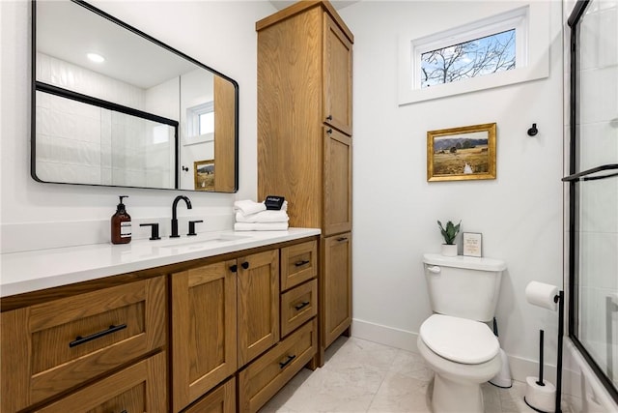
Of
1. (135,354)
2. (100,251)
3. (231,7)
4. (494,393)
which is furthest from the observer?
(231,7)

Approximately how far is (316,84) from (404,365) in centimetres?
192

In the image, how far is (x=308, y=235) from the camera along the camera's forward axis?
1.64 m

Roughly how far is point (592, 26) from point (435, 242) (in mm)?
1347

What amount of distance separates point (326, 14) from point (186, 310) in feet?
6.35

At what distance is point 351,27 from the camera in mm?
2242

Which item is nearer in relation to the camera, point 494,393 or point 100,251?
point 100,251

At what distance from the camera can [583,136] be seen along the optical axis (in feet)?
4.78

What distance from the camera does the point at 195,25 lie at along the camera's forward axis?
1.66 metres

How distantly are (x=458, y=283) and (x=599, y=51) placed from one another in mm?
1336

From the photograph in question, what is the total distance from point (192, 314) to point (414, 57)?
2.19 m

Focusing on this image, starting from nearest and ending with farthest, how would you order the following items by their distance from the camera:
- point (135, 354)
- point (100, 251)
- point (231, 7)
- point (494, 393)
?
point (135, 354), point (100, 251), point (494, 393), point (231, 7)

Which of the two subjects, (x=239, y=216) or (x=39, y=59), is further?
(x=239, y=216)

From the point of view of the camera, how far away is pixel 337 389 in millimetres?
1598

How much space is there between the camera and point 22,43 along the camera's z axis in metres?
1.04

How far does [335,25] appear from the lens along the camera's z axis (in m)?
1.97

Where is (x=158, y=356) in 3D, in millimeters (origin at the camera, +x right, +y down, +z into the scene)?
(-471, 469, 879)

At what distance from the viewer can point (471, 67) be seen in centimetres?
193

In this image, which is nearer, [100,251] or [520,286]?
[100,251]

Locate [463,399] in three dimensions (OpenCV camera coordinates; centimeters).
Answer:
(71, 89, 129)

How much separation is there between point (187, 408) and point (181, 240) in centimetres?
72

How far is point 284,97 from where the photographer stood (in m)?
1.97

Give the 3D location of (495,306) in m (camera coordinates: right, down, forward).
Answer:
(1.11, 0.59, 1.66)
